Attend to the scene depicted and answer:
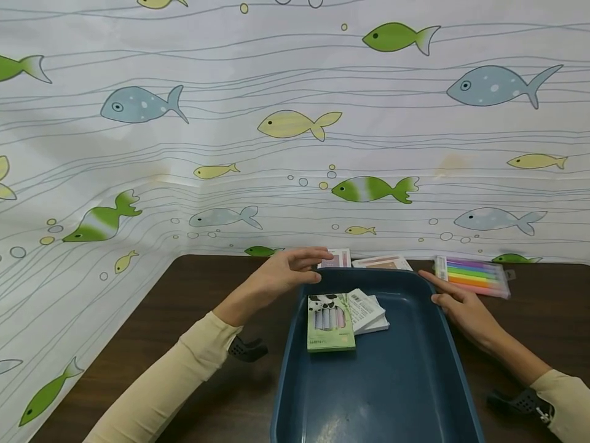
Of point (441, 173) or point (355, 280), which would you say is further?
point (355, 280)

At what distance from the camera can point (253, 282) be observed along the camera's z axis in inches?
16.99

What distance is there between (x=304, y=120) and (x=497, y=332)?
0.494 meters

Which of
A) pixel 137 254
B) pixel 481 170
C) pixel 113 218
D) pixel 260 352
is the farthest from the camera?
pixel 137 254

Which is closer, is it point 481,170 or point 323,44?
point 323,44

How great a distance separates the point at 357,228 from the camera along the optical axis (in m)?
0.658

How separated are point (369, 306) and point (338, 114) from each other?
39.4cm

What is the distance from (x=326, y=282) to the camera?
604 mm

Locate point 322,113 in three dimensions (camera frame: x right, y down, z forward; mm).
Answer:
(48, -211, 498)

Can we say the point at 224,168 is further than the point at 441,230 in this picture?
No

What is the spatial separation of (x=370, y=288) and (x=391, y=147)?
0.314 m

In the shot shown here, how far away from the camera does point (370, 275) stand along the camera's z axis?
24.03 inches

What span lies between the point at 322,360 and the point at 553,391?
0.316m

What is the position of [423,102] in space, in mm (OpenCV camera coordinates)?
(216, -221, 465)

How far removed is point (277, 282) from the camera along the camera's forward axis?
432 millimetres

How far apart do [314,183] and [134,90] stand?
0.359 metres

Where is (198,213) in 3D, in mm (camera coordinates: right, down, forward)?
(-215, -20, 651)

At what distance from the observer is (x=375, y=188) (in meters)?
0.582

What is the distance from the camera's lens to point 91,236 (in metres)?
0.533

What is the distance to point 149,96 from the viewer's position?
0.507 metres

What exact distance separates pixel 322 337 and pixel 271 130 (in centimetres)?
40.7

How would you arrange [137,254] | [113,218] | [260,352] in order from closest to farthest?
[260,352] → [113,218] → [137,254]

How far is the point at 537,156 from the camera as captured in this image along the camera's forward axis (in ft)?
1.581
